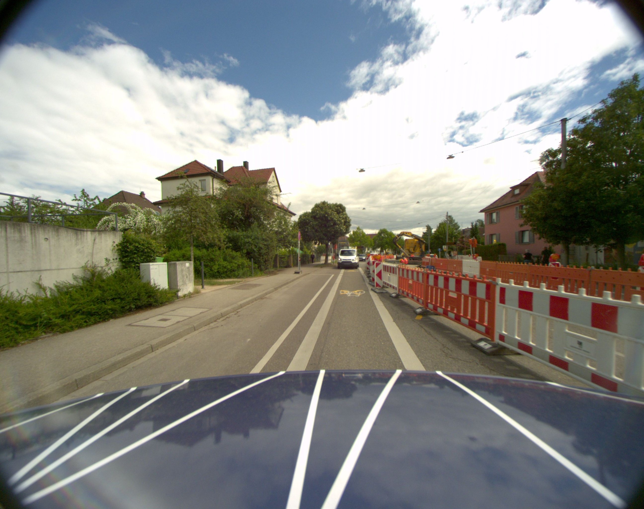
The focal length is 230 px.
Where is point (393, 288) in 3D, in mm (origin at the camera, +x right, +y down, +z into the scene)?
(2538, 1130, 8184)

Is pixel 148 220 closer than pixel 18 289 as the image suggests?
No

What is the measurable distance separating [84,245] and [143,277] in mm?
1404

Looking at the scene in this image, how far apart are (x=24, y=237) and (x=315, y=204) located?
898 inches

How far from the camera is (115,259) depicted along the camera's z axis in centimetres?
585

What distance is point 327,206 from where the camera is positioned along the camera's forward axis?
25987 mm

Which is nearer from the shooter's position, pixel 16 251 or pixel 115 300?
pixel 16 251

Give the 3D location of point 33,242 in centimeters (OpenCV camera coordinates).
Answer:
(-550, -27, 428)

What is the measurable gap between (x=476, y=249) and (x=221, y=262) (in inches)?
1277

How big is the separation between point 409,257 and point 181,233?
91.4ft

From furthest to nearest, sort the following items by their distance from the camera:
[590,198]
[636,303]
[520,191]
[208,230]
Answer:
[520,191] → [590,198] → [208,230] → [636,303]

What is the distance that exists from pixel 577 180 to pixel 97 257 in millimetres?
21125

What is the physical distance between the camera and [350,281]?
12.3 meters

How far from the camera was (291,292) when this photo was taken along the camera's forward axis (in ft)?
32.2

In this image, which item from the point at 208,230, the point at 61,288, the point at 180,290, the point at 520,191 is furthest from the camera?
the point at 520,191

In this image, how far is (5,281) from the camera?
393 centimetres

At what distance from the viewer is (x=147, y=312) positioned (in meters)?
5.98

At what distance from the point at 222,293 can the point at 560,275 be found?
11.7 m

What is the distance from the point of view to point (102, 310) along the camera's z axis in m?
4.95

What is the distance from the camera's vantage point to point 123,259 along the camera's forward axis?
19.6ft

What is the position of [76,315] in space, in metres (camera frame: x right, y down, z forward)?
(-4.86, 1.14, 4.46)

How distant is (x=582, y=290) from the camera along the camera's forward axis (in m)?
6.48

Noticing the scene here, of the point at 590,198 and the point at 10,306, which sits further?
the point at 590,198
